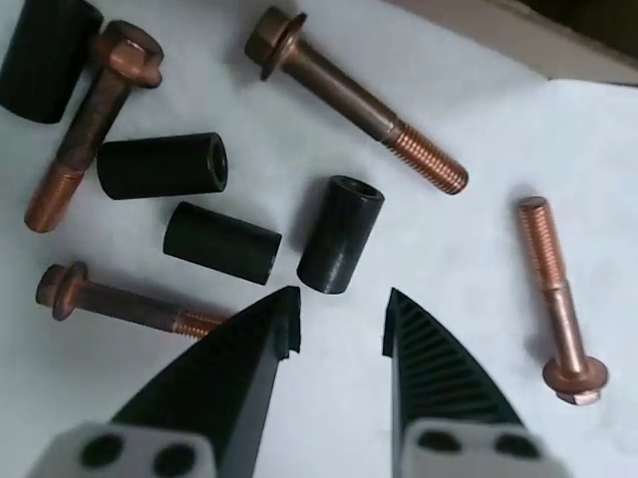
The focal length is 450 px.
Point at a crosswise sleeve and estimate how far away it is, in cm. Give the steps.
Position in the image: (221, 243)
Edges: (167, 225), (273, 260)
Apparent span = sqrt((273 - 167)^2 + (260 - 225)^2) = 112 px
Physical span ≈ 3.5 cm
Depth = focal length * physical span / apparent span = 450 * 3.5 / 112 = 14.1 cm
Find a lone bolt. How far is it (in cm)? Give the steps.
Position in the image: (558, 294)
Edges: (517, 206), (586, 405)
Apparent span = sqrt((586 - 517)^2 + (405 - 206)^2) = 211 px
Physical span ≈ 7.4 cm
Depth = focal length * physical span / apparent span = 450 * 7.4 / 211 = 15.8 cm
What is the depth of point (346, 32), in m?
0.13
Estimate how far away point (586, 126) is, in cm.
13.6
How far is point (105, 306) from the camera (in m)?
0.15
